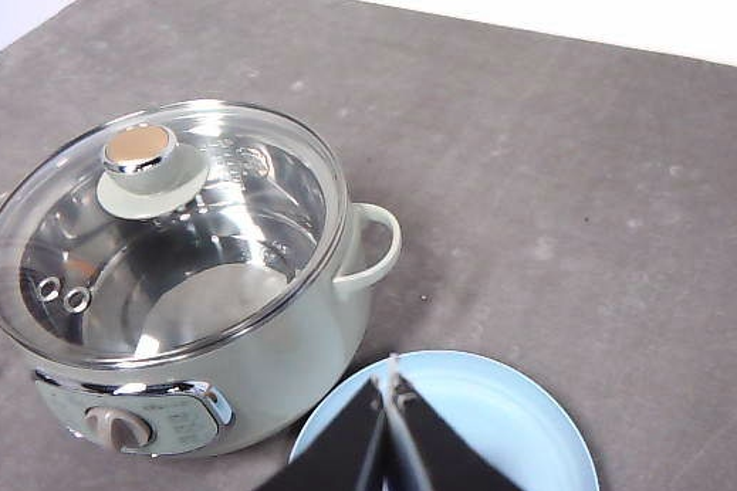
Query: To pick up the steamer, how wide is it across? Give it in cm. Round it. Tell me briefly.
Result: I'd estimate 24 cm.
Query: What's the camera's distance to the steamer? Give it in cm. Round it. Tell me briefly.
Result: Somewhere near 40 cm.
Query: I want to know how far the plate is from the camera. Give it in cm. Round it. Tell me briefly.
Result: It's about 45 cm away.
